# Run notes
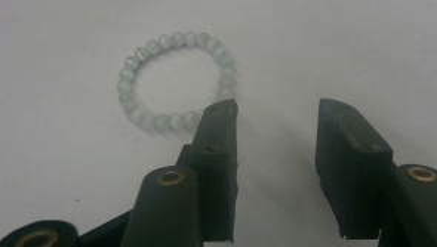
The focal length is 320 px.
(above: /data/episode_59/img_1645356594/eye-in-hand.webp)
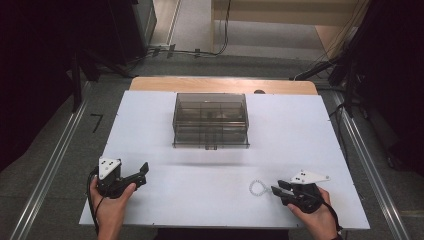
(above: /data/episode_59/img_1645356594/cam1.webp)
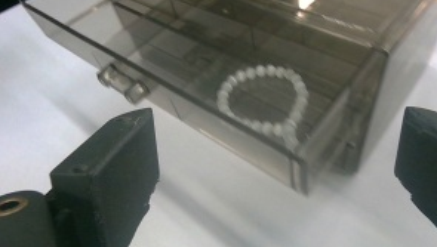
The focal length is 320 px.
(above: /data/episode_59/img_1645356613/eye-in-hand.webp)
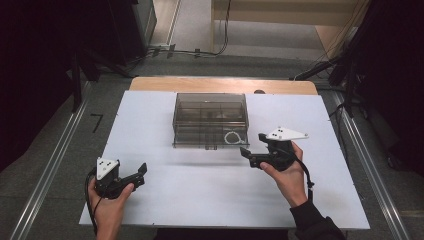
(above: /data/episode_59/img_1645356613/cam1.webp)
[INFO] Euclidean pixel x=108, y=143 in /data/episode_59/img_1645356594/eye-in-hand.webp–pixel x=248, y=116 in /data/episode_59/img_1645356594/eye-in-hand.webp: 2.2 inches
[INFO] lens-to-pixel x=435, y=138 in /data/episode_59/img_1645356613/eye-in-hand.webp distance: 3.0 inches
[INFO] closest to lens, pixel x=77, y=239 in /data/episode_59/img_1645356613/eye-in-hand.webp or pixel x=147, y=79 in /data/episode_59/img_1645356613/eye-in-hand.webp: Pixel x=77, y=239 in /data/episode_59/img_1645356613/eye-in-hand.webp
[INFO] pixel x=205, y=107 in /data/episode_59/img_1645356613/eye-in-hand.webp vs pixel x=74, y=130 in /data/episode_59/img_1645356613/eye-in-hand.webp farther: Pixel x=74, y=130 in /data/episode_59/img_1645356613/eye-in-hand.webp
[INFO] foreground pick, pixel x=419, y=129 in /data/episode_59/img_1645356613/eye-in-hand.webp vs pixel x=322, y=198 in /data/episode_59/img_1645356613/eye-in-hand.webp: Pixel x=419, y=129 in /data/episode_59/img_1645356613/eye-in-hand.webp
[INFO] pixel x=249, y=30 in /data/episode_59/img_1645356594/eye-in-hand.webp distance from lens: 5.7 inches
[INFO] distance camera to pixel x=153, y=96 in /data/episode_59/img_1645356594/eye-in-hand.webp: 5.5 inches
